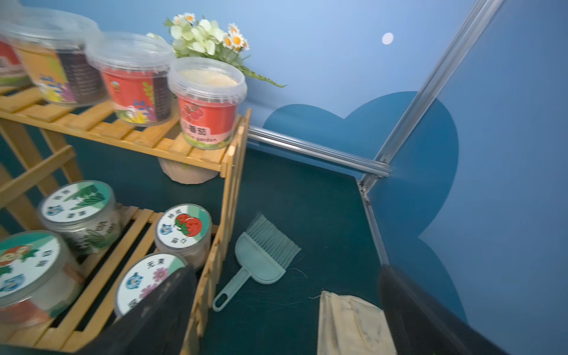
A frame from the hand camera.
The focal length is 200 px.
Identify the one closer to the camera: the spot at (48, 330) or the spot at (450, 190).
That's the spot at (48, 330).
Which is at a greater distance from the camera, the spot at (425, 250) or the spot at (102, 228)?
The spot at (425, 250), I'd say.
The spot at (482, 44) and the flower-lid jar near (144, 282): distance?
Straight line: 0.728 m.
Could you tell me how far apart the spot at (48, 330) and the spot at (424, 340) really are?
Roughly 0.449 m.
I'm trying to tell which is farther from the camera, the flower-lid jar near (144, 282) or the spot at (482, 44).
The spot at (482, 44) is further away.
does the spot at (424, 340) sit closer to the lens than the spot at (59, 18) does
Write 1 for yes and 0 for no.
1
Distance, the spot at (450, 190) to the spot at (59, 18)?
I get 0.629 m.
